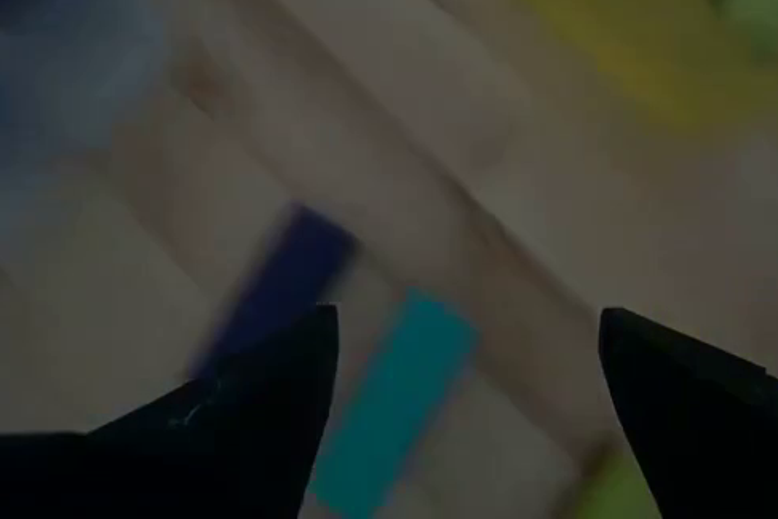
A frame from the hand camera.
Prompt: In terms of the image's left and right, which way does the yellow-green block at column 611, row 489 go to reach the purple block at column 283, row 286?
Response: left

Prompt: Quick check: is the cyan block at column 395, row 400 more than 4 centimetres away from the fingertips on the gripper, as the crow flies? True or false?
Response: True

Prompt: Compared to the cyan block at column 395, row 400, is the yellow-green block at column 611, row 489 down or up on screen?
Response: down

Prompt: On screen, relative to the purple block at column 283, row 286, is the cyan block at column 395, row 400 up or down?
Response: down

